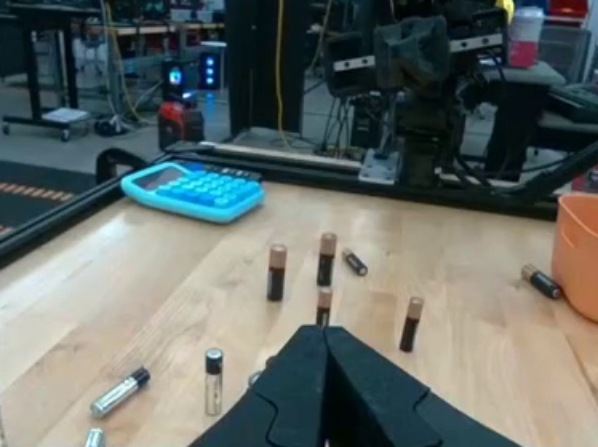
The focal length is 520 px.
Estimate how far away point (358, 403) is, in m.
0.075
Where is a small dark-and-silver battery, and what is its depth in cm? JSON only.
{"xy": [211, 356], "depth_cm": 29.9}
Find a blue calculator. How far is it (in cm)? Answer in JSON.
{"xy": [211, 195], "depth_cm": 60.5}
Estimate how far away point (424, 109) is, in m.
0.666
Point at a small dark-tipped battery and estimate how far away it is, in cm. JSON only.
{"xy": [414, 308], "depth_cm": 37.9}
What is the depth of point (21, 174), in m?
3.265
